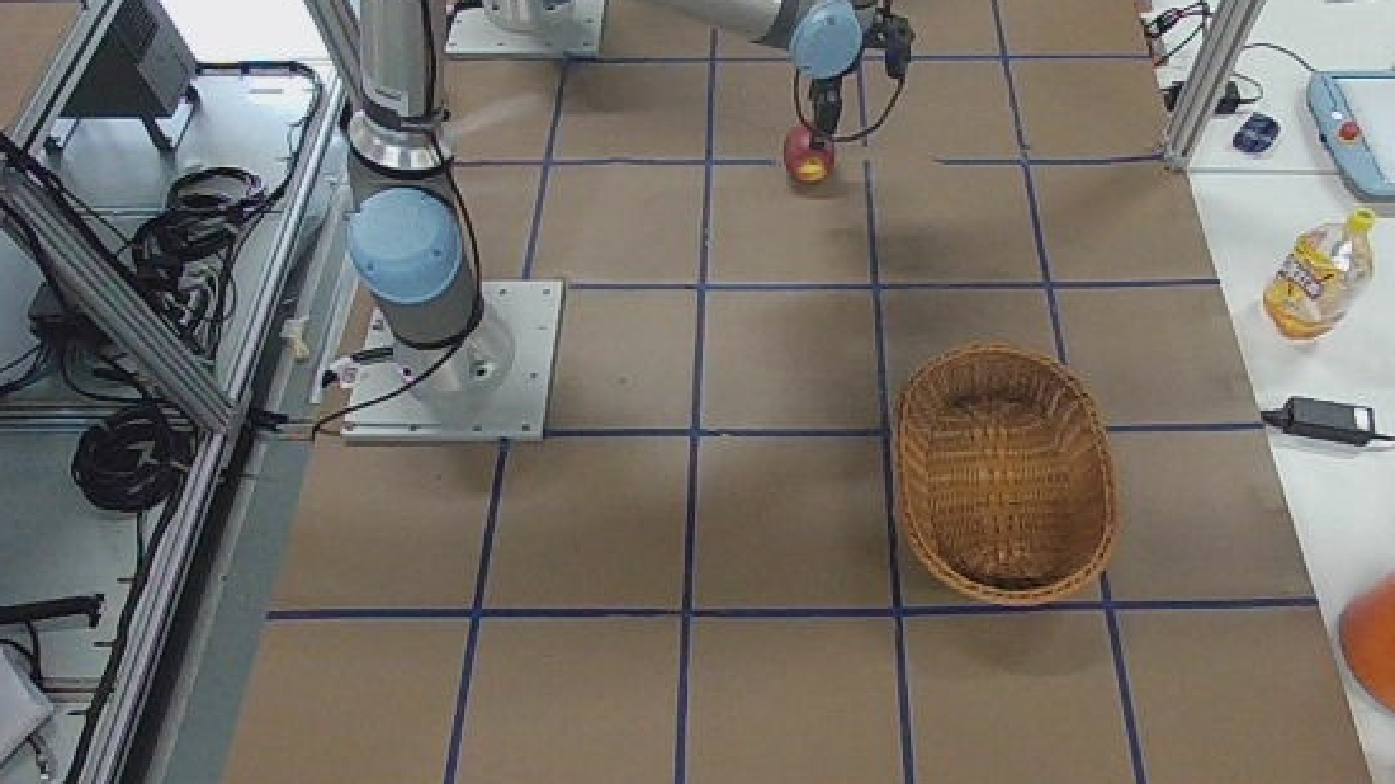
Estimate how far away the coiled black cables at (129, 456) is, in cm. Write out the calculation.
Endpoints: (104, 506), (154, 407)
True span ≈ 22.0 cm
Span in pixels = √((154 - 104)² + (506 - 407)²) = 111 px
Focal length ≈ 940 px
Distance = focal length · true span / span in pixels = 940 · 22.0 / 111 = 186.3 cm
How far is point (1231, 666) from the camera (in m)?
1.025
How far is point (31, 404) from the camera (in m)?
1.974
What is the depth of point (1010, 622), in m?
1.052
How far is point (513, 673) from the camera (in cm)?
102.9
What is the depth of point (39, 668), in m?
1.684
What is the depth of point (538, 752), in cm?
98.6
